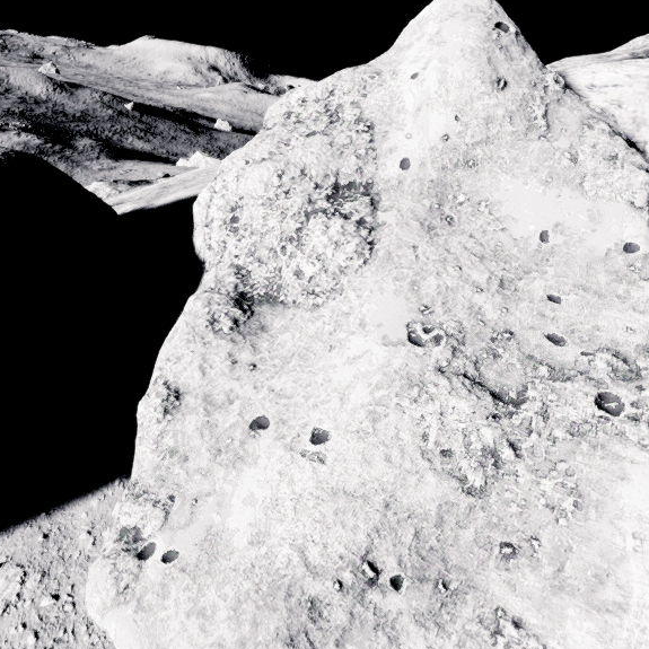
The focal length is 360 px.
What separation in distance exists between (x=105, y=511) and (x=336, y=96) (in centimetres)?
308

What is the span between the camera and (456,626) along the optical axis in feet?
4.12

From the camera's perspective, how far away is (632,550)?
3.99ft

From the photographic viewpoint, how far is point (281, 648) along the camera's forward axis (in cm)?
117

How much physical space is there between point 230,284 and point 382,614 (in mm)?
1816

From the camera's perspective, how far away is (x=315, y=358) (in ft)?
6.34

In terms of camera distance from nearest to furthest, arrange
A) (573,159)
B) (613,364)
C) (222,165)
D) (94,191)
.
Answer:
(613,364) → (573,159) → (222,165) → (94,191)

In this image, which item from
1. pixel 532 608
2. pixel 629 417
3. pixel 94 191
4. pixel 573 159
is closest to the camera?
pixel 532 608

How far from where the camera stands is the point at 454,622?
126 cm

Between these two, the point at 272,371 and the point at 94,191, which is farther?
the point at 94,191

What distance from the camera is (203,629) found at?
1.23 meters

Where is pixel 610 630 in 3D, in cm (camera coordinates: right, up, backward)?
(87, -94, -114)

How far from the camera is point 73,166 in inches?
1429

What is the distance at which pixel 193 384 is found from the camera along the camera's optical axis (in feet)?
6.25

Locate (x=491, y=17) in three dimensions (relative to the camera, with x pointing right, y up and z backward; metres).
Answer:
(1.04, 1.92, -2.27)

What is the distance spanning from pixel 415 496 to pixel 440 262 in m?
1.24

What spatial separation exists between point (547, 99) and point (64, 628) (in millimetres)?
3811

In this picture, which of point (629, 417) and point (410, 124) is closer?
point (629, 417)

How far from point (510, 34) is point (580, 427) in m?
2.35

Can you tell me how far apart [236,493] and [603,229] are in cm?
236

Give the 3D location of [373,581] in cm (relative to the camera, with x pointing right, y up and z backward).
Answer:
(17, -92, -130)

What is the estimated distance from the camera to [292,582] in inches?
50.7

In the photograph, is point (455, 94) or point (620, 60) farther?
point (620, 60)
